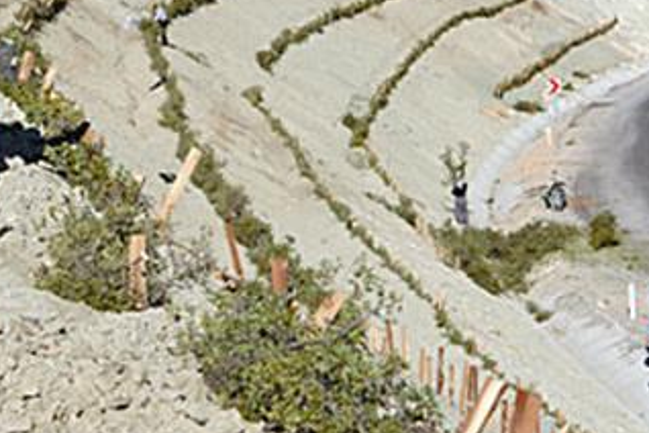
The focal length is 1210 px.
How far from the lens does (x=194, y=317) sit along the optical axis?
26.6 feet

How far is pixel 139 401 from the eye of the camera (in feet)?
21.4

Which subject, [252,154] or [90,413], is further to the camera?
[252,154]

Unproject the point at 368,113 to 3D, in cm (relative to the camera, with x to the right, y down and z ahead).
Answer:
(119, -279, 3279)

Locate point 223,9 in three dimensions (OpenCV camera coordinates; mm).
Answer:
(-2987, -6123, 35620)

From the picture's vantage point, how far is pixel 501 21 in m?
49.5

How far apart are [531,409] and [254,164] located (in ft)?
51.2

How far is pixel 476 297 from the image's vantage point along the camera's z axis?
2058 centimetres

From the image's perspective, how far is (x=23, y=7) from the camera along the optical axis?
2527cm

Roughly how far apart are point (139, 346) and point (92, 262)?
1.03m

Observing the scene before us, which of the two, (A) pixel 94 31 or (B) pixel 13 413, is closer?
(B) pixel 13 413

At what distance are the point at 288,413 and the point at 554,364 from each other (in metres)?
12.7

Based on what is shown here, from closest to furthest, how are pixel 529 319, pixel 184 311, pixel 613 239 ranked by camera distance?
pixel 184 311 < pixel 529 319 < pixel 613 239

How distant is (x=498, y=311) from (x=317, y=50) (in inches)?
718

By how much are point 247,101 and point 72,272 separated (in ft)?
63.5

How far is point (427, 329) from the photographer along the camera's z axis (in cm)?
1611

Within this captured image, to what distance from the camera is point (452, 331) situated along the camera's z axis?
16.3 meters

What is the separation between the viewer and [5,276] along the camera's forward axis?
7926mm

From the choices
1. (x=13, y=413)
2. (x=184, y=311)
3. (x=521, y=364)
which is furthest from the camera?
(x=521, y=364)

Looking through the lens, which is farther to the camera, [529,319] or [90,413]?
[529,319]

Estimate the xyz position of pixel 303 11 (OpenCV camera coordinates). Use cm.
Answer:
(-71, -679, 3996)

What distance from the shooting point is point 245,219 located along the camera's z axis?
15996 millimetres

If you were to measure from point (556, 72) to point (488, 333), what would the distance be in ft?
102
